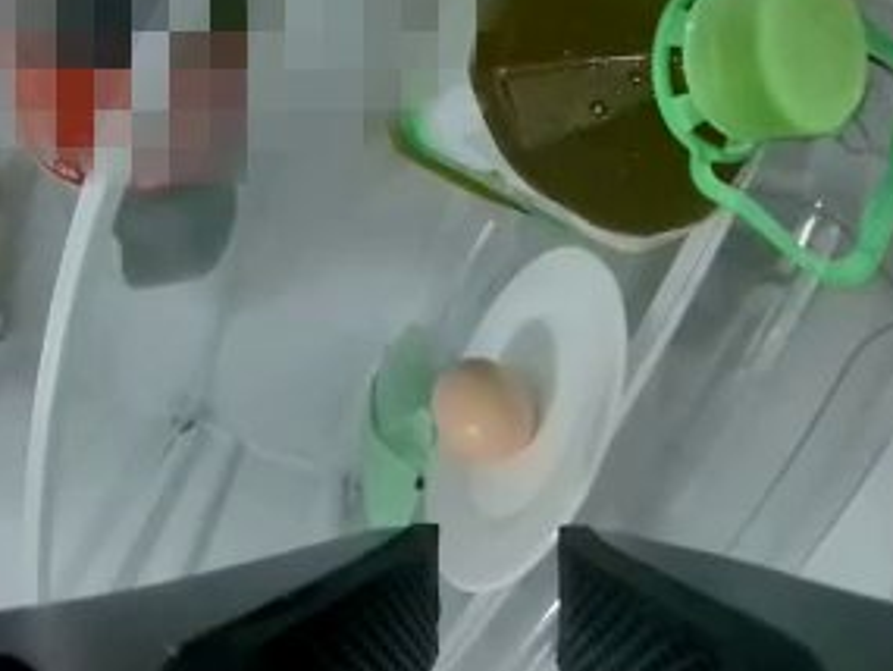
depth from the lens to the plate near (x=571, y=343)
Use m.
0.184 meters.

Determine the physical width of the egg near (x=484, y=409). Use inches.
1.7 inches.

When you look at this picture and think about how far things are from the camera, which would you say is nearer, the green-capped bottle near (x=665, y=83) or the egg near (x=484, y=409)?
The green-capped bottle.

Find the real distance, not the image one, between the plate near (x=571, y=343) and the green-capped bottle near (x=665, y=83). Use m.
0.114 meters.

